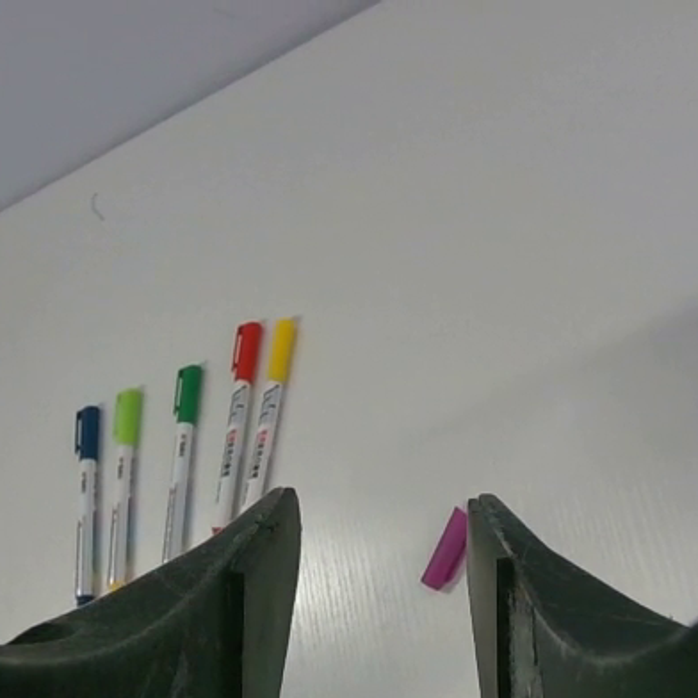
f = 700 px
**To widen the gap between the yellow cap located at <284, 330> and the purple cap located at <442, 568> by nudging only the purple cap located at <442, 568>, which side of the purple cap located at <442, 568> do you touch, left or right, in the camera's view?
(A) right
(B) left**
(B) left

**If the red cap located at <248, 337> were moved slightly rightward in the frame, would it get farther from the purple cap located at <442, 568> in the image?
(A) no
(B) yes**
(A) no

**If this photo were flipped upside down, would the yellow cap located at <284, 330> appear above the purple cap located at <442, 568>?
(A) no
(B) yes**
(A) no

